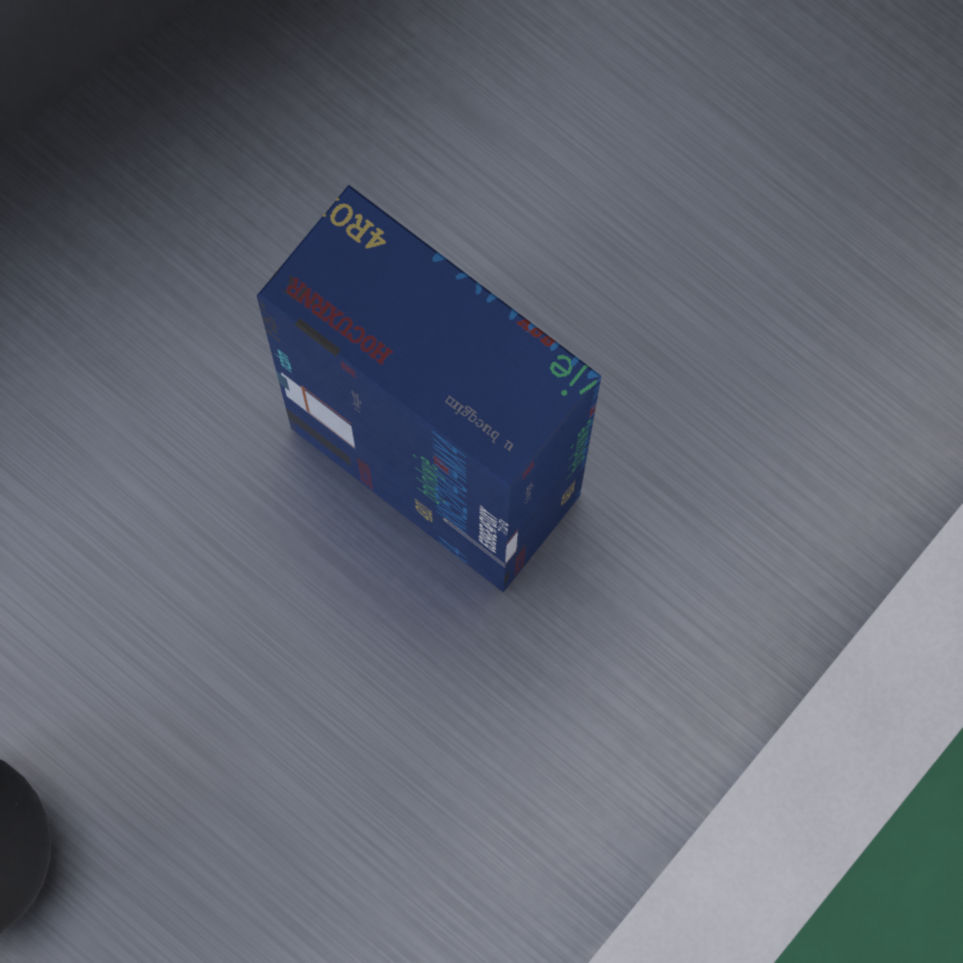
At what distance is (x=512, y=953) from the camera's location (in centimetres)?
89.9

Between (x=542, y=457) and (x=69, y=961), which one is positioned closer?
(x=542, y=457)

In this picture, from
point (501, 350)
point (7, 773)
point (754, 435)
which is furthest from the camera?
point (754, 435)

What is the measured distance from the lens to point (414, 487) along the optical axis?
86.8 centimetres

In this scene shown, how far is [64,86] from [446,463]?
0.749 feet

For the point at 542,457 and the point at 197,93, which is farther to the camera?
the point at 197,93

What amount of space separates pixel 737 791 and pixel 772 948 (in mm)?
23

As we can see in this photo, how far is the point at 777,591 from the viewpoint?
0.923 m

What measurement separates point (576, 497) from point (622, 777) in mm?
88

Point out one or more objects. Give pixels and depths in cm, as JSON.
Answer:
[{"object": "box", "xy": [429, 387], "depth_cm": 77.5}]

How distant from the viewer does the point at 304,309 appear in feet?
2.556

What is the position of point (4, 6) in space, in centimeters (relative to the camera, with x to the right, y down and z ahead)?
(-14.0, -13.9, 86.6)

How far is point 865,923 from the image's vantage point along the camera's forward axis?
1.643 m

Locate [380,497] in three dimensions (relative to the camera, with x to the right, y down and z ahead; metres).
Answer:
(-0.032, 0.005, 0.926)

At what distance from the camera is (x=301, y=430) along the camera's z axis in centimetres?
92.1

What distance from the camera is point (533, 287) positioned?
3.094 ft

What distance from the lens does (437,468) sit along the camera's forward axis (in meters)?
0.815

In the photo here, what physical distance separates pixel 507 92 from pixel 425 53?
0.030 metres
